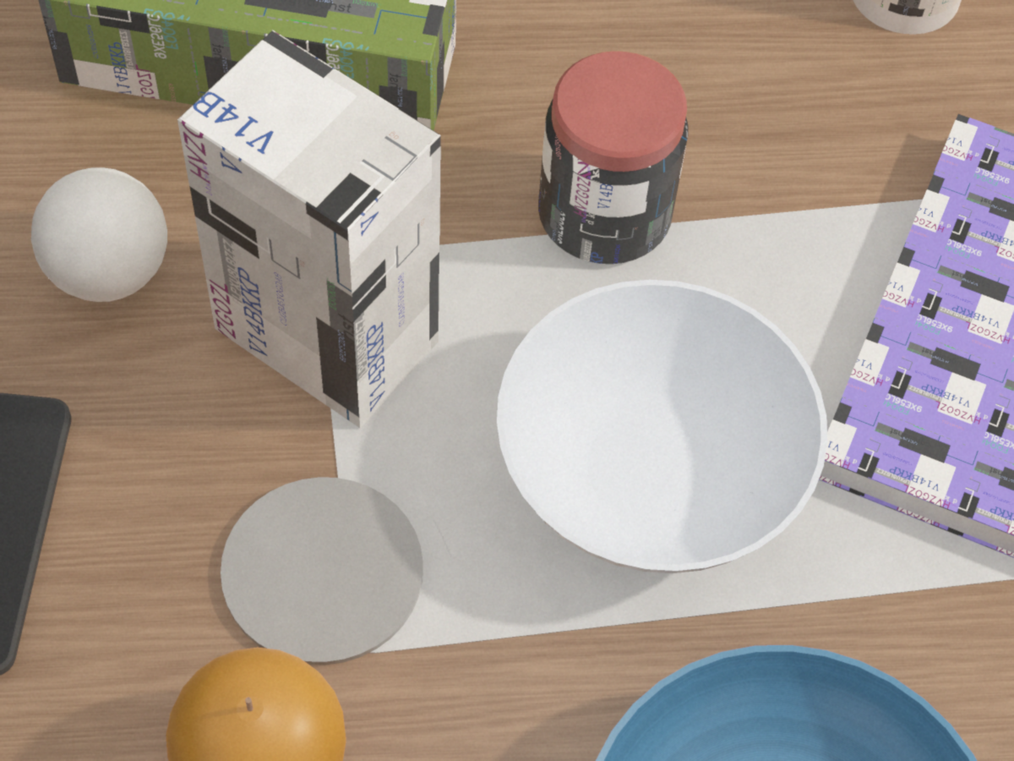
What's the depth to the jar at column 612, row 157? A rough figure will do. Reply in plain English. 0.93 m.
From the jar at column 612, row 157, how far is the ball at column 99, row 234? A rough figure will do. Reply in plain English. I'd say 0.25 m.
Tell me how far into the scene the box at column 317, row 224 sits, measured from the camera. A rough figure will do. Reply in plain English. 0.82 m from the camera.
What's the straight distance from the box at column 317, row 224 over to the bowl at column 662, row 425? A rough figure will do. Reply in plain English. Just about 0.23 m.
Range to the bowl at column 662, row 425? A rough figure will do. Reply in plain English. It's roughly 0.96 m from the lens.
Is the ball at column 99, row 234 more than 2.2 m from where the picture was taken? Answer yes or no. no
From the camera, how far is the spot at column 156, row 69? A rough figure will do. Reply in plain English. It's 1.03 m away.
